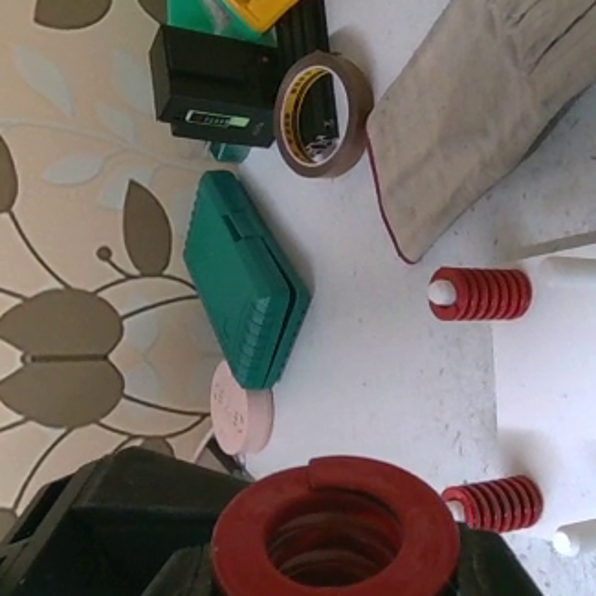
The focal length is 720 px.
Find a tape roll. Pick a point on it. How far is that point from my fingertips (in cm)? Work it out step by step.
Where the fingertips would meet: pixel (324, 571), depth ≈ 9.6 cm
Tape roll: pixel (299, 154), depth ≈ 60.3 cm
Forward = object depth - fingertip depth = 60.3 - 9.6 = 50.7 cm
Right of the fingertips ≈ -1.6 cm
Down from the fingertips ≈ -17.7 cm
Total distance = √(forward² + right² + down²) = √(50.7² + (-1.6)² + (-17.7)²) = 53.7 cm
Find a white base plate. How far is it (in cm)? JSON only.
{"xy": [593, 369], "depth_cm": 36.5}
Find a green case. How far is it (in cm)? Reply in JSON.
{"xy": [252, 290], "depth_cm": 64.6}
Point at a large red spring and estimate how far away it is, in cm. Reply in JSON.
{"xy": [336, 549], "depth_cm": 9.8}
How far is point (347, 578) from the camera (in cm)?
9.8
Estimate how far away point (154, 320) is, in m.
0.814
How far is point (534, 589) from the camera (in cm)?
7.2
